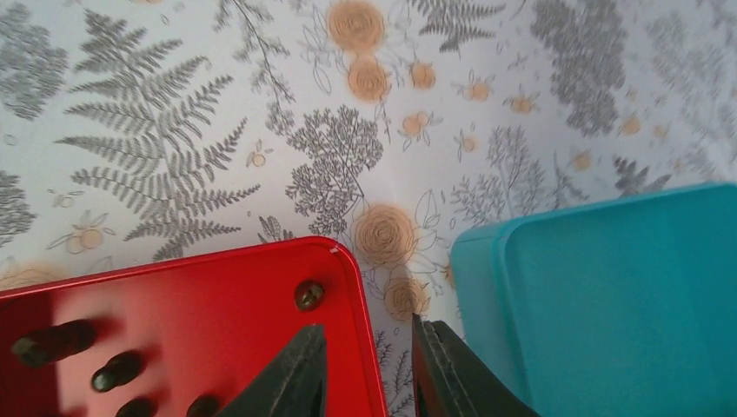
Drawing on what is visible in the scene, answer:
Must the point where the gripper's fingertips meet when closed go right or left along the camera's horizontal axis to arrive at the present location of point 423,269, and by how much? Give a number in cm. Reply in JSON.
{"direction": "right", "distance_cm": 3.2}

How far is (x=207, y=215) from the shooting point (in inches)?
8.56

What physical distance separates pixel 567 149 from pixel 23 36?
13.94 inches

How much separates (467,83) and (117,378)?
27.1 centimetres

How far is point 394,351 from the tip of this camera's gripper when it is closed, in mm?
142

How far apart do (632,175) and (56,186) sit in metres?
0.383

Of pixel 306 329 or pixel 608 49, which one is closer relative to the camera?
pixel 306 329

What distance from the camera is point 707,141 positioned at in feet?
1.003

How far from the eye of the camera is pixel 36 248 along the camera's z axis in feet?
0.647

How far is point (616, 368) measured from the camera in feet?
0.833

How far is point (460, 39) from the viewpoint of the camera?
27.1 cm

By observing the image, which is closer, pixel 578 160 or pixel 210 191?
pixel 210 191

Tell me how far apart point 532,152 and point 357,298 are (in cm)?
17.1

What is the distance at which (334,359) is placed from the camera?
0.707 feet

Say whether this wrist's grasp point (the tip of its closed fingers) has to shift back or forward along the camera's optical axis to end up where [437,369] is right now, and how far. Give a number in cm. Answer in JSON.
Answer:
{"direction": "back", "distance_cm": 2.5}

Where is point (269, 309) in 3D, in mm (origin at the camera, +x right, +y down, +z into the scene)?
(-58, 56, 214)

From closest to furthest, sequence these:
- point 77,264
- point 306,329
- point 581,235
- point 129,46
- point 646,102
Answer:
point 306,329, point 77,264, point 129,46, point 581,235, point 646,102

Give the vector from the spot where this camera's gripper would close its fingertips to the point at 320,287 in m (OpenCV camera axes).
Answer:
(-0.030, 0.008, 0.111)

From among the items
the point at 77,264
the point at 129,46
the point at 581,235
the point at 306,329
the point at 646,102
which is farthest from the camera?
the point at 646,102

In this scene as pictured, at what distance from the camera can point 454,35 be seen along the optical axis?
27.1 cm

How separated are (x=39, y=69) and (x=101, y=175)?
2.76 inches

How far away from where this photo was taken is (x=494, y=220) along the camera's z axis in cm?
25.5

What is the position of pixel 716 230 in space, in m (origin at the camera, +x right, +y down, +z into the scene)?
(0.235, 0.013, 0.250)

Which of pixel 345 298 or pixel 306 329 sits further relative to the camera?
pixel 345 298

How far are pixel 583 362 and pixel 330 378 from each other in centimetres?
17.1

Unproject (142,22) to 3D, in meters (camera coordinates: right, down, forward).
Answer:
(-0.139, -0.116, 0.227)

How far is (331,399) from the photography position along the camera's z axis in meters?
0.212
